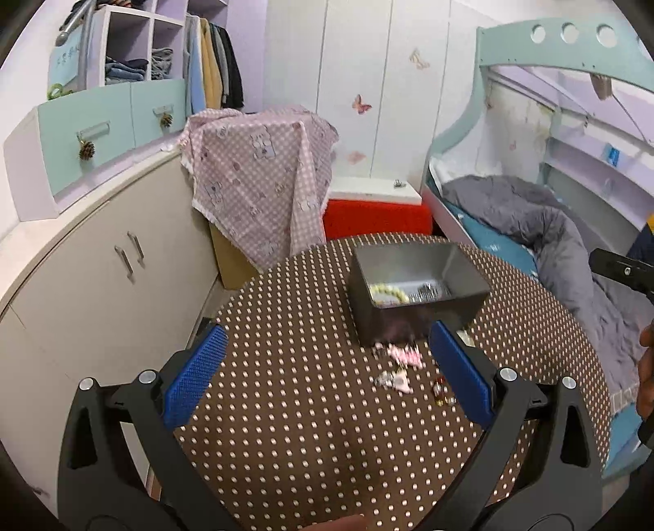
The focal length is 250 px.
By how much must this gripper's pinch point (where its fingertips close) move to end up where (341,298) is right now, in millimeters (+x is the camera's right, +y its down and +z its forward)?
(16, 21, 174)

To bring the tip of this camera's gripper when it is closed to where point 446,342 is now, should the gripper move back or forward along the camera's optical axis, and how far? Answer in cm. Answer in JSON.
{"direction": "back", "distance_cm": 4.4}

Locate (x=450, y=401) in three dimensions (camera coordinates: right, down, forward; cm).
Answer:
(11.6, 14.2, 18.8)

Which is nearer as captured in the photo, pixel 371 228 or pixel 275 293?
pixel 275 293

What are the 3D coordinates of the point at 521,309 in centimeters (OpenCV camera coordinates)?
(28.8, 8.4, 28.8)

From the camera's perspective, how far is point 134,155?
0.605m

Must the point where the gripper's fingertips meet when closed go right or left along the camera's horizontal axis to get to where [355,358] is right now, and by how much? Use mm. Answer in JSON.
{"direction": "right", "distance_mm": 28}

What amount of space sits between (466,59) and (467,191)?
3.126 ft

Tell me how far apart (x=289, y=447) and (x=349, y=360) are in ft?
0.347

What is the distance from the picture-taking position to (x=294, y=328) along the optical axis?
263 mm

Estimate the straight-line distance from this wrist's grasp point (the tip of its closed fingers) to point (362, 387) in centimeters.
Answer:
12.3

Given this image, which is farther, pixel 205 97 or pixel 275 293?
pixel 205 97

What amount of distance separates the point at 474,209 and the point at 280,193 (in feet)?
3.222

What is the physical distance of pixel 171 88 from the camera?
68.8cm

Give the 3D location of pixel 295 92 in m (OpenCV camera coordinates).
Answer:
(-0.200, -0.976, 1.311)

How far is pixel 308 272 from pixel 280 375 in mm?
155

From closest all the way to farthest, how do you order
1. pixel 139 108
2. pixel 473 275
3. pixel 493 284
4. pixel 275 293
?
pixel 473 275 < pixel 275 293 < pixel 493 284 < pixel 139 108

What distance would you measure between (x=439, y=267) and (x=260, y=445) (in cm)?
29.5

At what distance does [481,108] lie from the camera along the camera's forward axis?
1295 mm

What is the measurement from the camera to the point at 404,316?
220 millimetres

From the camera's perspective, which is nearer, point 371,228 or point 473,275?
point 473,275

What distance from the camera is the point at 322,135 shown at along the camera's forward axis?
119.8cm

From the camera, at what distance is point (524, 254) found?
0.918m

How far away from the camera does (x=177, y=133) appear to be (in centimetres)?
81.9

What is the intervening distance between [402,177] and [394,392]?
164.4 cm

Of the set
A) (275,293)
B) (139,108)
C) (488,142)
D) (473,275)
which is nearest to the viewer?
(473,275)

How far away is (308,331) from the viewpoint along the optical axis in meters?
0.260
